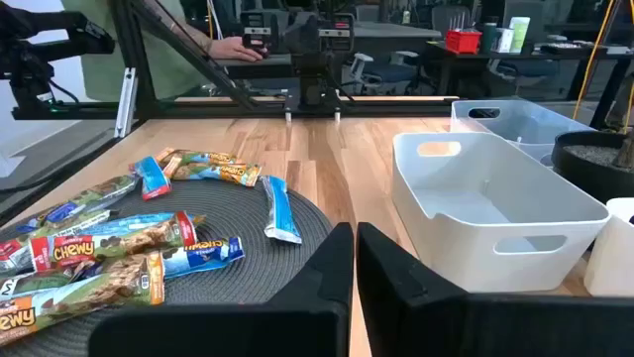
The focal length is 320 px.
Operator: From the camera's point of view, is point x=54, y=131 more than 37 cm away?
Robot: Yes.
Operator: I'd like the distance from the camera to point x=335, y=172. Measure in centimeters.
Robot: Estimated at 48.8 cm.
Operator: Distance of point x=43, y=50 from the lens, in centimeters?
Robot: Depth: 68.3 cm.
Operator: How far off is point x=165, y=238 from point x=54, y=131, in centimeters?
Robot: Roughly 55.6 cm.
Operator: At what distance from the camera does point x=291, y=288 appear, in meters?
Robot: It's 0.062 m away.
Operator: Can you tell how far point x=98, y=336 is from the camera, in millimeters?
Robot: 35 mm, roughly.
